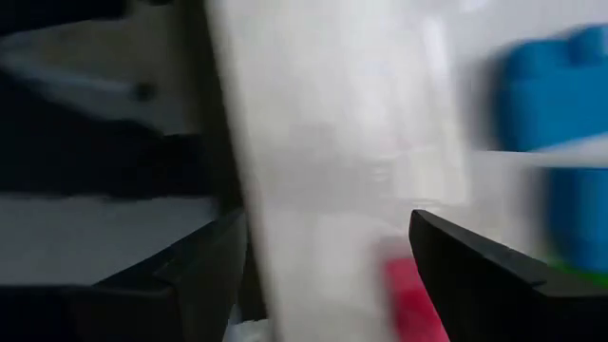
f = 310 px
The blue block @ (552, 98), left or right of the fingertips, and how much, in millimeters? Roughly is fine.
=> 120 mm to the right
Approach-axis distance from fingertips to the blue block @ (552, 98), please. I need it in millimeters. Roughly is fine.
=> Roughly 66 mm
I want to point straight at the blue block @ (552, 98). In my camera view, up or down?
=> Up
